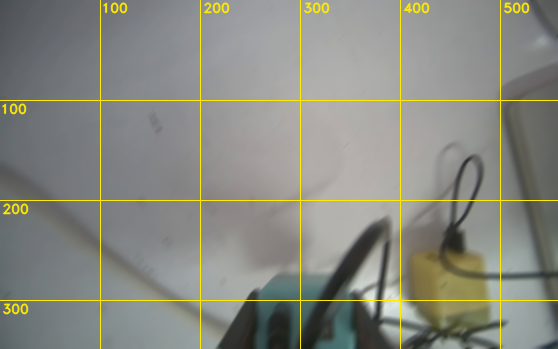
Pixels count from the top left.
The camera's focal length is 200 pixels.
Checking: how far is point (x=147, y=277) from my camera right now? 146 millimeters
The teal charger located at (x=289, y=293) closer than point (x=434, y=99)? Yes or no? Yes
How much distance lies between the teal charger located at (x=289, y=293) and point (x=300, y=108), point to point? 115 millimeters
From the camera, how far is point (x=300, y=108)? 146 millimeters
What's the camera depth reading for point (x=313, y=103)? 147 millimeters
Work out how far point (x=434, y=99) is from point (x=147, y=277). 252 millimeters
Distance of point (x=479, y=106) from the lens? 151 millimeters
